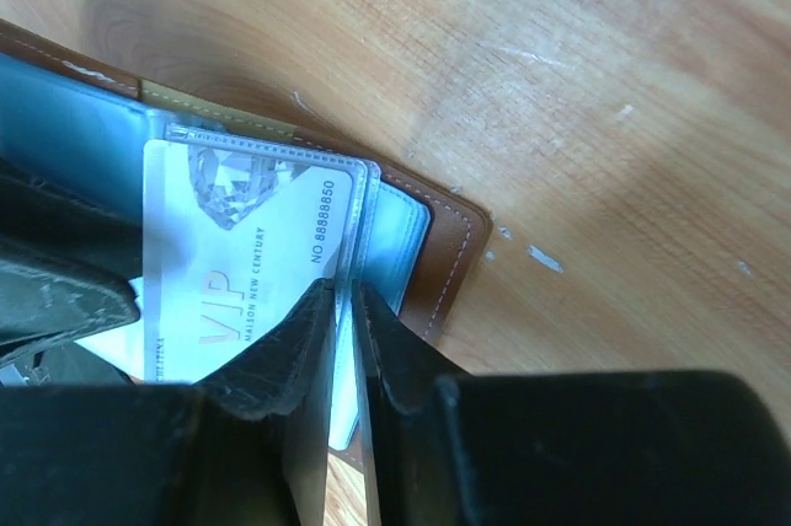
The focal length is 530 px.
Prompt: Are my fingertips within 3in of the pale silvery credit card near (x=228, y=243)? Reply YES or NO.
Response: YES.

